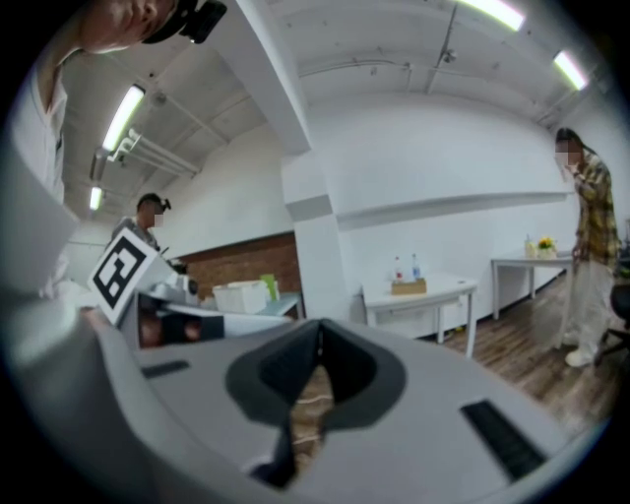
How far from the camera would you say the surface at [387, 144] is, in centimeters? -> approximately 125.0 centimeters
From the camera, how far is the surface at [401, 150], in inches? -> approximately 47.9 inches
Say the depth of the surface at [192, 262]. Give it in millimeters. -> approximately 2029 millimeters
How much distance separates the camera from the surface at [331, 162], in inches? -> approximately 54.1 inches
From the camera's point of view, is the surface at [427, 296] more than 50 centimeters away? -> yes
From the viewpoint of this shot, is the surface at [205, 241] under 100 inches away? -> yes
